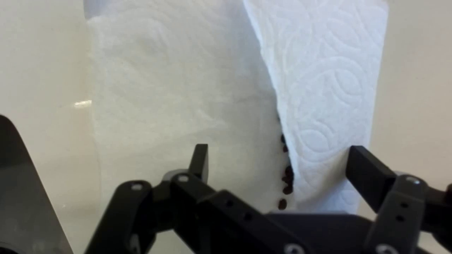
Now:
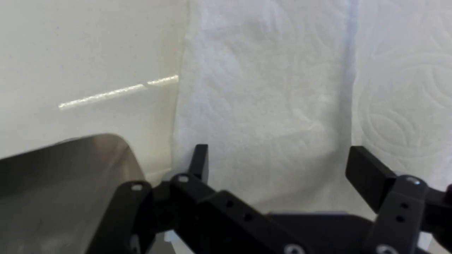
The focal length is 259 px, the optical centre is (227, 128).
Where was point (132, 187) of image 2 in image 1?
on the gripper
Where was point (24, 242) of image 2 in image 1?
out of view
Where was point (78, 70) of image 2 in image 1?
out of view
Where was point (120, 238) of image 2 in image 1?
on the gripper
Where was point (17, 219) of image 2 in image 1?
out of view
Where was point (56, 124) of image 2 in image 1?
out of view
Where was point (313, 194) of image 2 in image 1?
hidden
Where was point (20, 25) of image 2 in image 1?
out of view
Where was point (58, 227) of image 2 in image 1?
out of view
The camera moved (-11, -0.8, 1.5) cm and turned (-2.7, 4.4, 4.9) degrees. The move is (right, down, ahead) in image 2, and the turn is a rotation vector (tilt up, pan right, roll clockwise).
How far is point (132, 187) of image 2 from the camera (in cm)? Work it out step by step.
Same point in image 1: it moves with the camera, so can't triangulate
Estimated depth: about 10.5 cm
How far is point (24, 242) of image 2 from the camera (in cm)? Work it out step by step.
Same point in image 1: out of view, so can't triangulate
Estimated depth: about 18.0 cm
